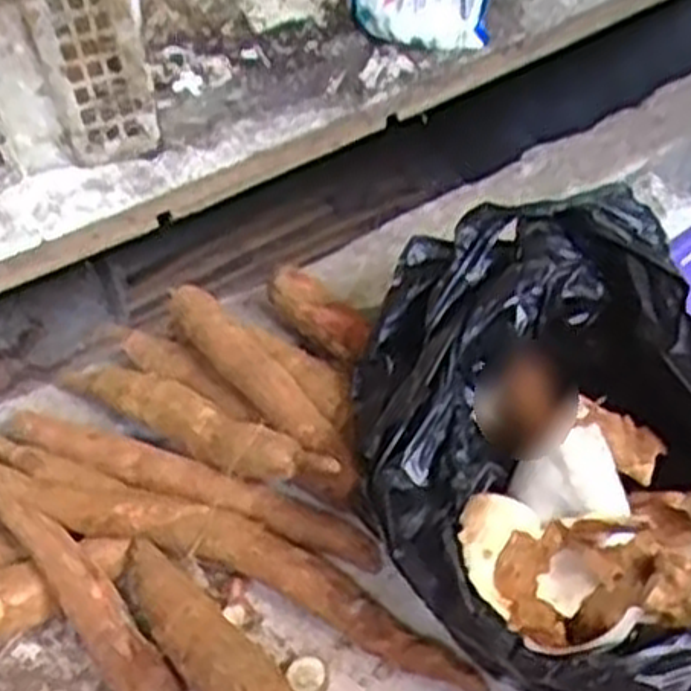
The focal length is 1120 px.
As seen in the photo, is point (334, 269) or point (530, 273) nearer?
point (530, 273)

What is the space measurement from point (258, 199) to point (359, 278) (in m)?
0.92

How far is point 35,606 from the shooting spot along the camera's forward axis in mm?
605

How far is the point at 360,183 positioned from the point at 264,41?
0.89m

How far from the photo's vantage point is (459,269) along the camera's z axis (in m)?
0.63

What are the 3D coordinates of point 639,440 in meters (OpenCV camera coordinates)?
(0.159, 0.051, 0.600)

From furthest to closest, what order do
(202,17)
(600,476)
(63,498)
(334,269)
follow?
(202,17) → (334,269) → (63,498) → (600,476)

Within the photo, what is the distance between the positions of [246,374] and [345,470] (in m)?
0.10

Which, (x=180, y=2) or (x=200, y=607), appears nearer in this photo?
(x=200, y=607)

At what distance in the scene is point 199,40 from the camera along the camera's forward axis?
1.05 metres

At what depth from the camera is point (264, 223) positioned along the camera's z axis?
173.7 centimetres

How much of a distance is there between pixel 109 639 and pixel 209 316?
0.701 feet

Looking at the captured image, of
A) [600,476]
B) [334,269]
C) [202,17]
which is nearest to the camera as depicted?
[600,476]

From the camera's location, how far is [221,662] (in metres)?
0.54

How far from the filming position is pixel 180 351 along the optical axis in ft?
2.37

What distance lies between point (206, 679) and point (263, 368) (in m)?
0.20

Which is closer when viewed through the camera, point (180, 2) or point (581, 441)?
point (581, 441)

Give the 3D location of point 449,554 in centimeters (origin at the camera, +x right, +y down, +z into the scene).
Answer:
(5.0, 10.0, 53.4)

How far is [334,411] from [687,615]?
226 millimetres

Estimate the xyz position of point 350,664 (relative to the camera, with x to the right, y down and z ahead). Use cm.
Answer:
(0.2, 16.4, 57.2)

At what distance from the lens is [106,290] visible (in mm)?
1597

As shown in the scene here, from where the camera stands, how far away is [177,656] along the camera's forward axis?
0.57 m

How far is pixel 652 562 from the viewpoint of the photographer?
545mm
